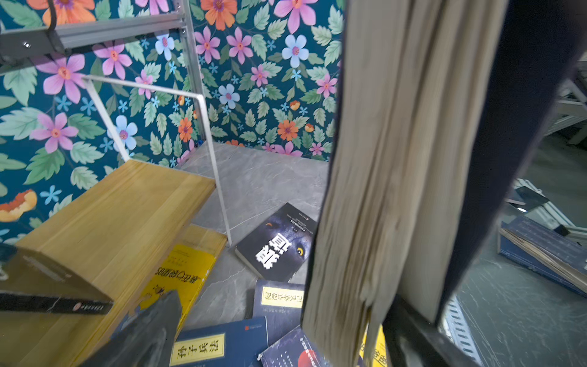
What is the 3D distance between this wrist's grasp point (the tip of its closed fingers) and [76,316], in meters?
0.269

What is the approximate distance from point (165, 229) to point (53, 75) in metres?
0.389

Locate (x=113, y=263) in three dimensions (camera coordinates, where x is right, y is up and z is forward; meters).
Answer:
(-0.221, -0.096, 0.267)

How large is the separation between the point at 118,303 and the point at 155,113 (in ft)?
1.922

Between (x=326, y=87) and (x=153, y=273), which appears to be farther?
(x=326, y=87)

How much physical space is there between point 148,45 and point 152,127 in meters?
0.217

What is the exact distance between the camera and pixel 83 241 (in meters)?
0.288

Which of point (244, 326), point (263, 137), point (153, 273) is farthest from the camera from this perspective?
point (263, 137)

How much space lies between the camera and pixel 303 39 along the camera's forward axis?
0.668 m

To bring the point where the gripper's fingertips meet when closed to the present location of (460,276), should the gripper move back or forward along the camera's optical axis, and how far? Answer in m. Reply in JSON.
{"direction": "back", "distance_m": 0.031}

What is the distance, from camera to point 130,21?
496 millimetres

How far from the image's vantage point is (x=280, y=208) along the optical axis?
0.619 metres

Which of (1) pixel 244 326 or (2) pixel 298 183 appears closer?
(1) pixel 244 326

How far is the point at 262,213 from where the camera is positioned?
625 millimetres

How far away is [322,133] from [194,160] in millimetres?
522

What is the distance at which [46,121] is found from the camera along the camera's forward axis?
40.1 centimetres

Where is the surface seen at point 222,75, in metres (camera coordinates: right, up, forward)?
(-0.235, 0.392, 0.787)

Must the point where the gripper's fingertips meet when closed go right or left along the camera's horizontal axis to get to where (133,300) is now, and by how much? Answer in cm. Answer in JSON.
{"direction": "left", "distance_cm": 17.8}

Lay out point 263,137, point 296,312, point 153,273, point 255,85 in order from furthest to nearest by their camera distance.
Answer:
1. point 263,137
2. point 255,85
3. point 296,312
4. point 153,273

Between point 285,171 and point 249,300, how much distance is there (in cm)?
44.7

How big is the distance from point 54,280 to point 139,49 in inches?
23.33

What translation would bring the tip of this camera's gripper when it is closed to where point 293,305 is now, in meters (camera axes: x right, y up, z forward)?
(0.020, -0.182, 0.325)

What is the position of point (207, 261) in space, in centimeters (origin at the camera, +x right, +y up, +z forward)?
(-16.6, -15.8, 44.8)

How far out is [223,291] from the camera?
0.454m

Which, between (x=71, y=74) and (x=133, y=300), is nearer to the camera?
(x=133, y=300)

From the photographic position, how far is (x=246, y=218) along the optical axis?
1.988 feet

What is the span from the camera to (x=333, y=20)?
626 mm
